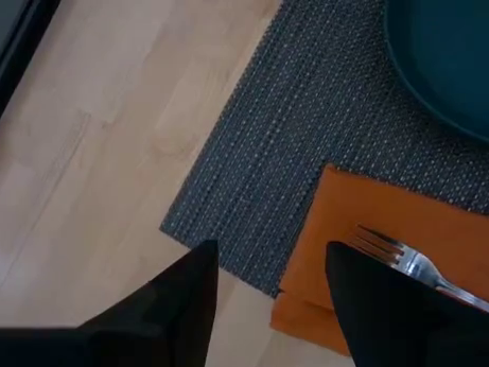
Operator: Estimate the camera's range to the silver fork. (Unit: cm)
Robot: 22.8 cm
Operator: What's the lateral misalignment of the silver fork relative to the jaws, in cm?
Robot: right 8.1 cm
